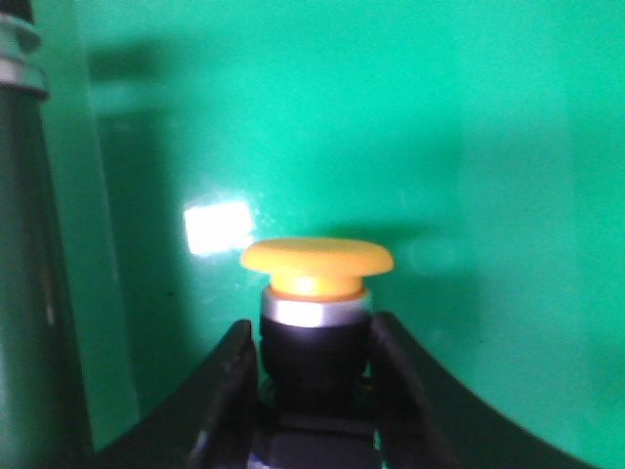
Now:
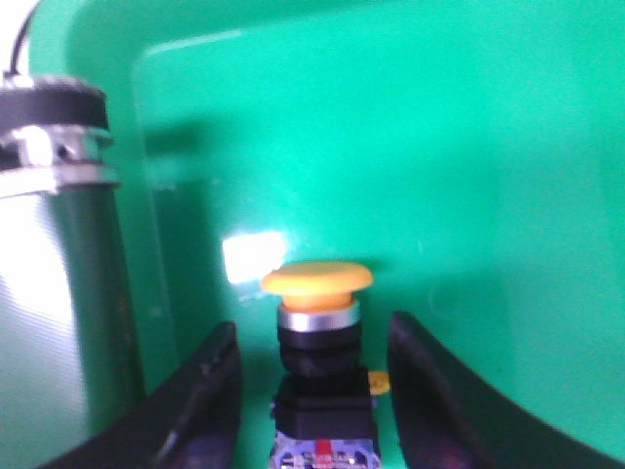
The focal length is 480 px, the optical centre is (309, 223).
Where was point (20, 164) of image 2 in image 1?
out of view
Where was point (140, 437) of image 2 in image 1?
on the gripper
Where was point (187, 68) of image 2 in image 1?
out of view
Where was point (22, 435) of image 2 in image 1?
out of view
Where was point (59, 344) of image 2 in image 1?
out of view
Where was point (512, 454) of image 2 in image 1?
on the gripper
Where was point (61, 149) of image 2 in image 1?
out of view
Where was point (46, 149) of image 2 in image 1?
out of view
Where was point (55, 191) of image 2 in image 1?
out of view
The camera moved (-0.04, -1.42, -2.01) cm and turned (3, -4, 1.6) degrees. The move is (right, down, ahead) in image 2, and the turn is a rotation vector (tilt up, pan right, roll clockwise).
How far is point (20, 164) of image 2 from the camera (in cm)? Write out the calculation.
In image 1: out of view, so can't triangulate
Depth by eye: about 12.5 cm
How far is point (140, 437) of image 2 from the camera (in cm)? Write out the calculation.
In image 1: it moves with the camera, so can't triangulate
Depth by eye: about 6.9 cm
